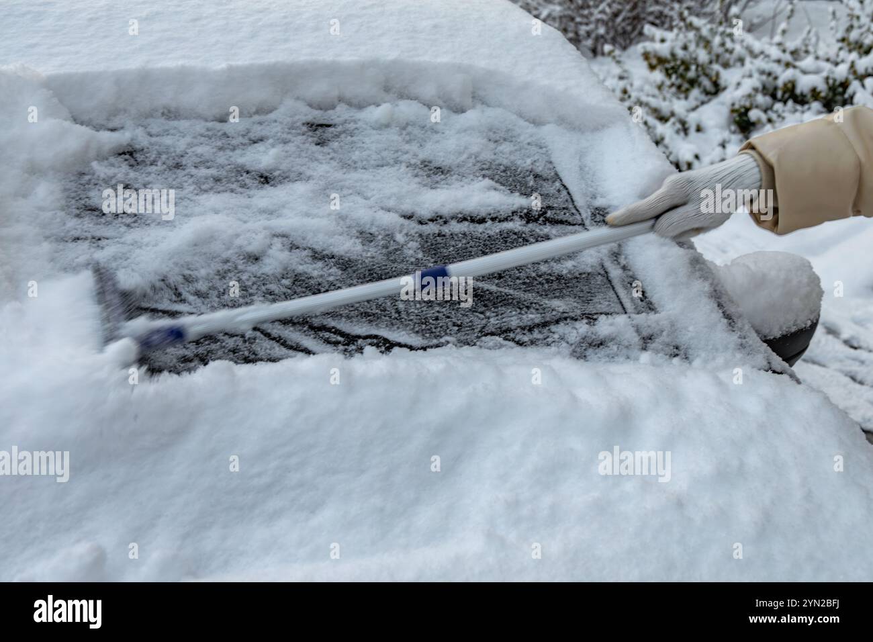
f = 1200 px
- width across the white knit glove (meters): 0.09
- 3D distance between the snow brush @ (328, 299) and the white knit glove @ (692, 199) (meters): 0.53
